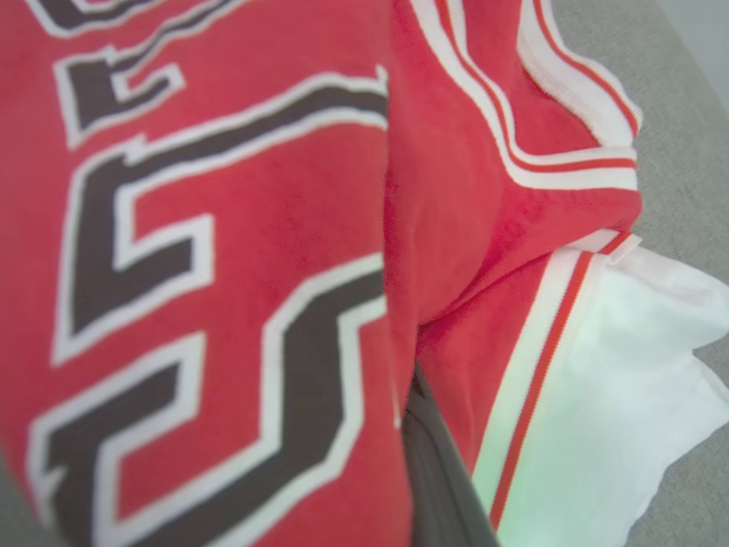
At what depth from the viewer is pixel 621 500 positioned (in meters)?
0.140

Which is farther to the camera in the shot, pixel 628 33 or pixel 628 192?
pixel 628 33

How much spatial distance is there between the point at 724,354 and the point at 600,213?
121 mm

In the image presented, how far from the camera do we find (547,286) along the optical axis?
0.119 m

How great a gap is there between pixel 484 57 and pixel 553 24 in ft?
0.211

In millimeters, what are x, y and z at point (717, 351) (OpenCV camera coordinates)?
(173, 38, 179)

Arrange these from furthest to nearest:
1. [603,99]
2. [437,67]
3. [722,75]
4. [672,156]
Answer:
1. [722,75]
2. [672,156]
3. [603,99]
4. [437,67]

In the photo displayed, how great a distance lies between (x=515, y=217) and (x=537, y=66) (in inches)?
2.92

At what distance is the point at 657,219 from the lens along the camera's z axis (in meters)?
0.177

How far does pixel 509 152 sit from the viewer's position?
13.2cm

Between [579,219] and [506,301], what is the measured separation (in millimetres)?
44

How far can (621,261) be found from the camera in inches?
5.48

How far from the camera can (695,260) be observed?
0.182m

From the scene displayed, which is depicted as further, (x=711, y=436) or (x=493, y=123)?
(x=711, y=436)

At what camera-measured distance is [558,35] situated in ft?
0.531

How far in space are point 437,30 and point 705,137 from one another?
0.191 metres

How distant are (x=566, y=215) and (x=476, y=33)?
7.1cm

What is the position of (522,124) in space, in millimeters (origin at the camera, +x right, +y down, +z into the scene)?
(60, -56, 142)

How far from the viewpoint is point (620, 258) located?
138 mm

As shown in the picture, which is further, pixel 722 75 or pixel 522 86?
pixel 722 75

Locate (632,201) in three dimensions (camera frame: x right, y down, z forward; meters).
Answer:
(0.100, -0.027, 0.139)

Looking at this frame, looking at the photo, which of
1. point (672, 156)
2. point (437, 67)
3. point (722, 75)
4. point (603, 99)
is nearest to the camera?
point (437, 67)

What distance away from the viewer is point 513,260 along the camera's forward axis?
119 mm
